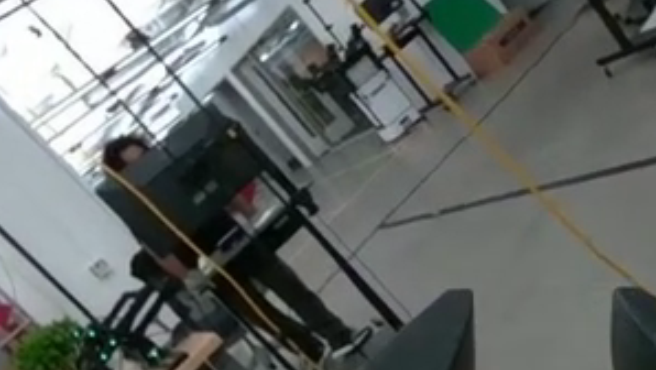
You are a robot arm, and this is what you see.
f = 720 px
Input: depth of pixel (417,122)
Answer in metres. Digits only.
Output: 5.626
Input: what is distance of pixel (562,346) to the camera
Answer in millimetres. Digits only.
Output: 2597
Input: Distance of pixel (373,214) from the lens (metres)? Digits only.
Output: 5.464
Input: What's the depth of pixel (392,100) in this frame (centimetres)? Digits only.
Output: 554.5
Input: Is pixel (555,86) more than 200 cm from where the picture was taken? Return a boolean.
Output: true
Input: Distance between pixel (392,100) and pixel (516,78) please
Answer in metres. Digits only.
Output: 1.057
